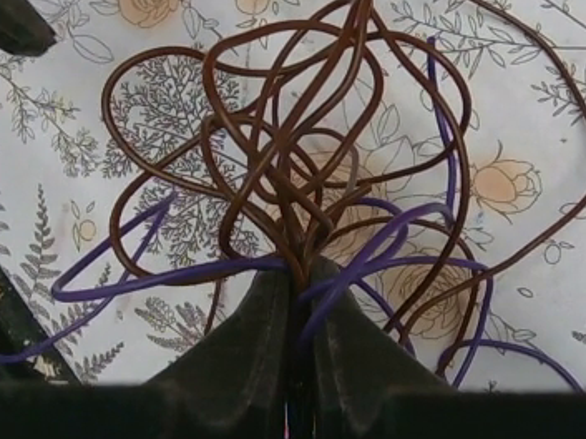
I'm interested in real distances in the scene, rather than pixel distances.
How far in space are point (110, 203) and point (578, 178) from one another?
0.157m

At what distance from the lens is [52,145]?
247mm

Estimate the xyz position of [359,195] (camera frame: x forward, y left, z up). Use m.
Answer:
(0.185, -0.019, 0.007)

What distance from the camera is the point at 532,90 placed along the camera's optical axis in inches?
7.45

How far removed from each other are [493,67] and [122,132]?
13.1 cm

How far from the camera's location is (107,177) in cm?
23.8

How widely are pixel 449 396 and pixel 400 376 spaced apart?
50mm

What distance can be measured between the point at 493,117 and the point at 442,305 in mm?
58

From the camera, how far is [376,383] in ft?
0.263

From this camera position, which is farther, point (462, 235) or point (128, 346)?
point (128, 346)

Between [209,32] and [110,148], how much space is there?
0.056 metres

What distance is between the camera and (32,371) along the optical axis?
9.92 inches

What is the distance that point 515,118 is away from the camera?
0.626 feet

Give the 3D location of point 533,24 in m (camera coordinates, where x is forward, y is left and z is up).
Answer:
(0.190, -0.072, 0.058)

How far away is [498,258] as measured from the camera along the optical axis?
19.1 cm

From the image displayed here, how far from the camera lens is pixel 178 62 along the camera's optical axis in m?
0.231

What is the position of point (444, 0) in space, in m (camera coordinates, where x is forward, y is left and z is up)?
(0.199, -0.047, 0.068)

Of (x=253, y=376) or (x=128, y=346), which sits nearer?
(x=253, y=376)

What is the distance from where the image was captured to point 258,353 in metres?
0.092

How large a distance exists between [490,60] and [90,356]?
16.9 centimetres

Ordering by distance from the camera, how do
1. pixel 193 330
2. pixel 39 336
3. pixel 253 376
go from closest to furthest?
pixel 253 376 < pixel 193 330 < pixel 39 336

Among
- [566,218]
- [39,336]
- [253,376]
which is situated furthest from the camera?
[39,336]
